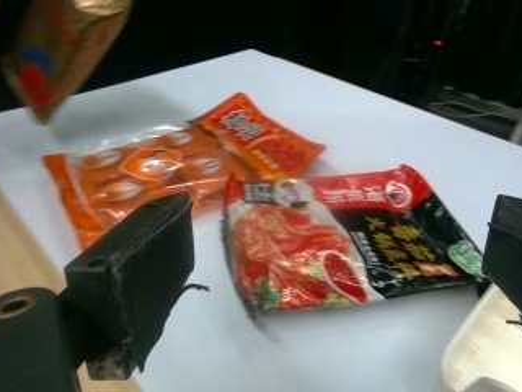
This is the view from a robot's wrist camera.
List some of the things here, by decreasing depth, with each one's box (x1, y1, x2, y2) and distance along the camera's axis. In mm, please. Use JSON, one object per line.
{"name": "red sauce packet", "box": [192, 93, 325, 178], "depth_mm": 418}
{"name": "brown snack bag", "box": [2, 0, 132, 124], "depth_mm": 353}
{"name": "orange food packet", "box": [44, 95, 325, 248], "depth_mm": 331}
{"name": "red black food packet", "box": [223, 165, 483, 315], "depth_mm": 288}

